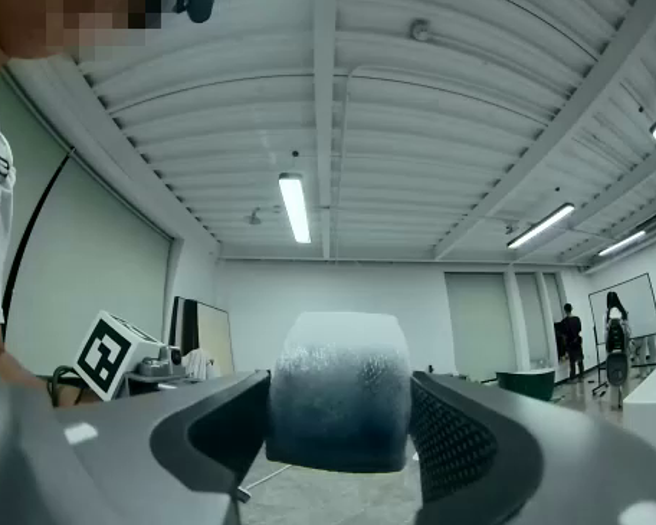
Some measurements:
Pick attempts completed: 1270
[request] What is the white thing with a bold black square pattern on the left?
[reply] It is a cube with a black and white marker printed on its faces.
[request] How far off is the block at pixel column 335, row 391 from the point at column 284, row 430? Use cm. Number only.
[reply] 2.5
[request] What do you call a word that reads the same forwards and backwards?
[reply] A word that reads the same both ways is called a palindrome.
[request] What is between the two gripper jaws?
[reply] A rounded block, pale on top and dark below
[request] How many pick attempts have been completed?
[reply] 1270 pick attempts
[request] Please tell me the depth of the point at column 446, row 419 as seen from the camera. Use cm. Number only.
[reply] 6.1
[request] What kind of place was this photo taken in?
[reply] A large indoor room like a workshop or lab
